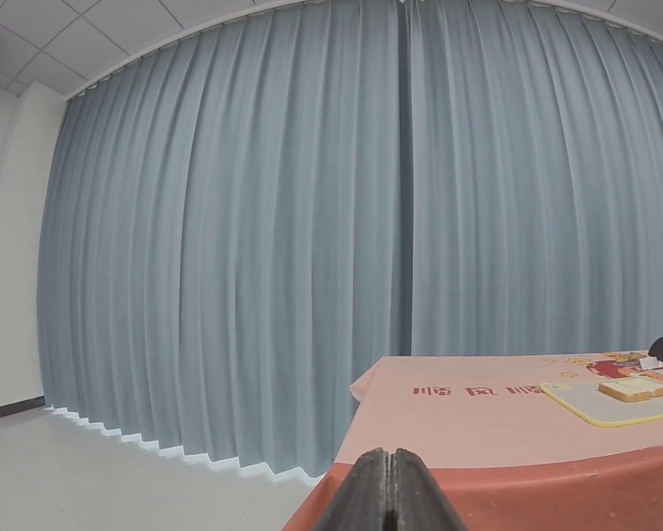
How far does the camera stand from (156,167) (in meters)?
1.70

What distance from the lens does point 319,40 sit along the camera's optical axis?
5.059 feet

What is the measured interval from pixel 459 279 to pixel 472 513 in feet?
3.68

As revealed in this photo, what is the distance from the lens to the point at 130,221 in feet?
5.60

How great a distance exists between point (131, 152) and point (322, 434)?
212.4 centimetres

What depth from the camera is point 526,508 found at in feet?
0.51

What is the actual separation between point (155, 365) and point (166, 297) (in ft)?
1.35

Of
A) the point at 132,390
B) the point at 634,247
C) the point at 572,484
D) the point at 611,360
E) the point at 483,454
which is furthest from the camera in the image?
the point at 132,390

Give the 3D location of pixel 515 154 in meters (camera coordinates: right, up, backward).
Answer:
(0.861, 0.565, -1.208)

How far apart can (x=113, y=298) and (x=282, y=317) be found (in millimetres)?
1210

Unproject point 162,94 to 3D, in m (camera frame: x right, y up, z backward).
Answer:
(-1.188, 1.192, -1.793)

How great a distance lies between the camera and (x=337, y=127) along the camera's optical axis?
57.07 inches

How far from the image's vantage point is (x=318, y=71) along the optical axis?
1491mm

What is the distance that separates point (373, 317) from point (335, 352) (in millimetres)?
250

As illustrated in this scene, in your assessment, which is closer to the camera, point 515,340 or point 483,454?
point 483,454

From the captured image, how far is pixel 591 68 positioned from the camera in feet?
3.71

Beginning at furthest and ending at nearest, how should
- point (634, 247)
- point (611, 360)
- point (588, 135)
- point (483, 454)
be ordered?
1. point (588, 135)
2. point (634, 247)
3. point (611, 360)
4. point (483, 454)

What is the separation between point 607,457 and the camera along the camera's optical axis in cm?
16.1

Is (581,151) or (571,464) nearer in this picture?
(571,464)

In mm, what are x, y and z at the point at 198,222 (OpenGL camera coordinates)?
(-736, 245, -1580)

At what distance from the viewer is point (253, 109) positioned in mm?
1569

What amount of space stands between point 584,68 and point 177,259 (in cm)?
255.5
